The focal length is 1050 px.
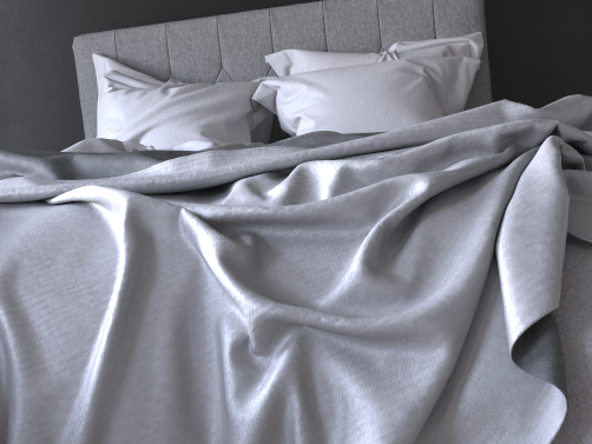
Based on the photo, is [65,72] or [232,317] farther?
[65,72]

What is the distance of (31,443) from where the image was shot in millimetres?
1934

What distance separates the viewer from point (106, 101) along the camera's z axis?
4254 millimetres

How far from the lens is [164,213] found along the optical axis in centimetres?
211

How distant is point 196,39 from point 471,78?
1205 millimetres

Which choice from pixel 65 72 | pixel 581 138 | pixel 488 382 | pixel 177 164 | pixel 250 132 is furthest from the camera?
pixel 65 72

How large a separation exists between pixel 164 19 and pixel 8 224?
261cm

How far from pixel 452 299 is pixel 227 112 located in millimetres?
2383

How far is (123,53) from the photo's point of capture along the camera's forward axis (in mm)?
4597

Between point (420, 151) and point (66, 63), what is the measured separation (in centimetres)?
299

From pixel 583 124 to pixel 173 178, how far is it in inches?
37.8

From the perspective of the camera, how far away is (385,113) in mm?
3917

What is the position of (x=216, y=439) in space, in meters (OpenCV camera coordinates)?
(-0.15, 0.41, 1.96)

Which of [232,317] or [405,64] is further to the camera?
[405,64]

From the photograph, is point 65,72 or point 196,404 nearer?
point 196,404

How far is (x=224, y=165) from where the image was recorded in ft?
8.13

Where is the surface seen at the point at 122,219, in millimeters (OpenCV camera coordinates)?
(-353, -5, 2104)

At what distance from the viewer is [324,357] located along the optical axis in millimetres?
1923

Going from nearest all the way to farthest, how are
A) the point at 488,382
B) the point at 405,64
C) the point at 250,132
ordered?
the point at 488,382, the point at 405,64, the point at 250,132

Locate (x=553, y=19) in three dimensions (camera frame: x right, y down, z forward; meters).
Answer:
(1.10, -0.87, 4.61)

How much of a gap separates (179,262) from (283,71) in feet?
8.24

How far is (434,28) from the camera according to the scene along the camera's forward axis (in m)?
4.48

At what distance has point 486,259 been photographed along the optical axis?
1.93m
